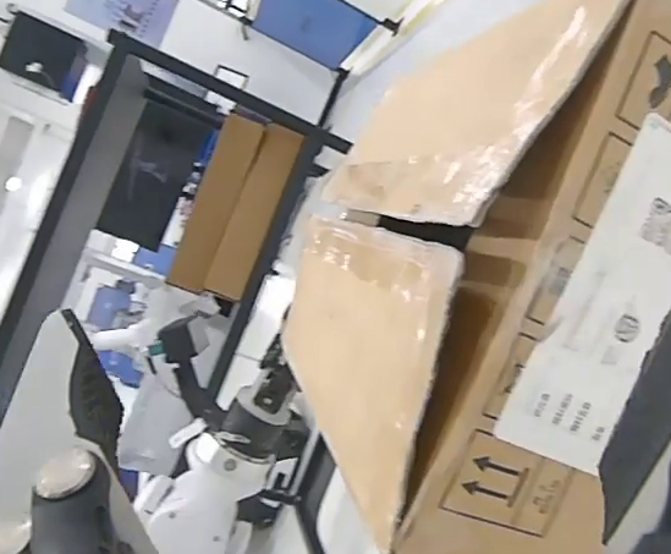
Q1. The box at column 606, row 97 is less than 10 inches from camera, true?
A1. yes

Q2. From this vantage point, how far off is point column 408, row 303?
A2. 10.1 inches

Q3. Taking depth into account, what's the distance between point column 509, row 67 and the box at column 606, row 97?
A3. 2.9 inches

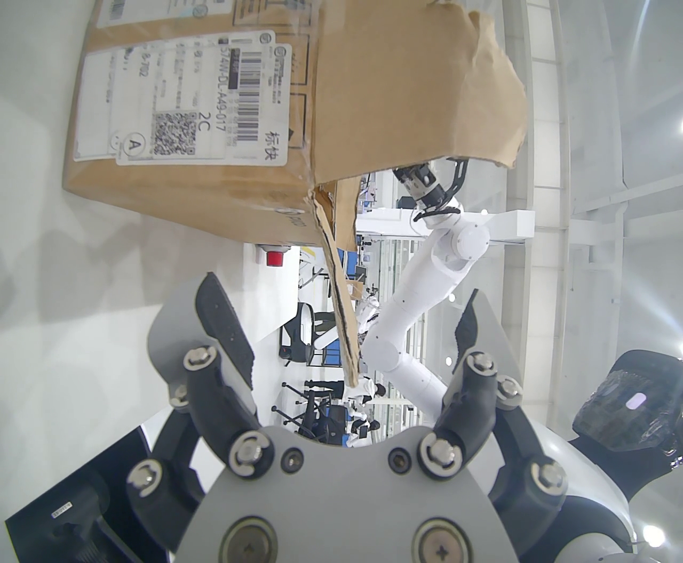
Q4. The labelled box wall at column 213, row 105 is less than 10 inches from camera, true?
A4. yes

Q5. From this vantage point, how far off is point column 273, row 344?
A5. 112.0 inches

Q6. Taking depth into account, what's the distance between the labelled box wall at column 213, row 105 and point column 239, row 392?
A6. 6.2 inches

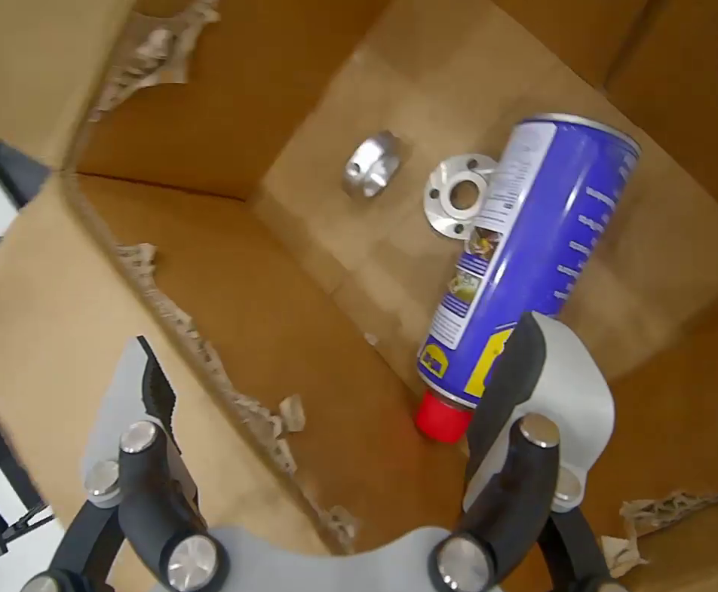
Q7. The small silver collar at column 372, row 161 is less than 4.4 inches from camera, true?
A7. no

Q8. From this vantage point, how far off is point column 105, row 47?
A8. 6.1 inches

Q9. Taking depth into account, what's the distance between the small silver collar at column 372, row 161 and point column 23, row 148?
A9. 7.7 inches

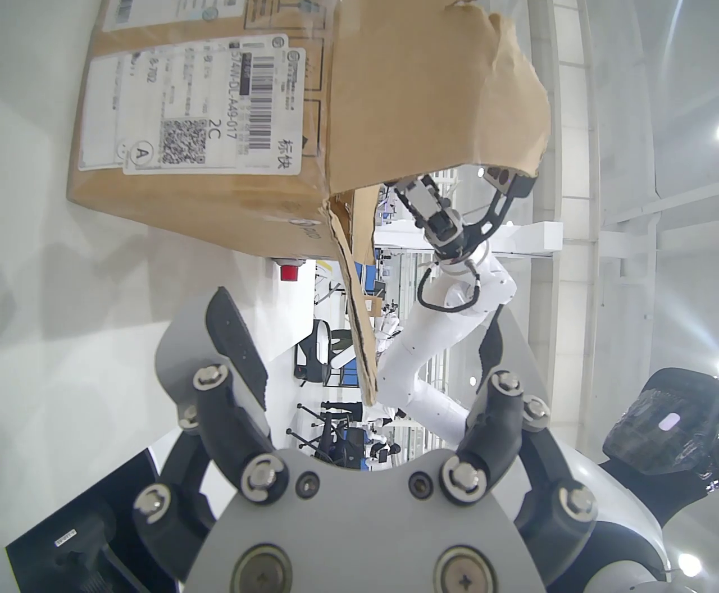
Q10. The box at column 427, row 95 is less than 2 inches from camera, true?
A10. no

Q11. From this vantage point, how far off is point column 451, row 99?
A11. 4.1 inches

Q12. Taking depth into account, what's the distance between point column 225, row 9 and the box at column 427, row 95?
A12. 5.5 inches

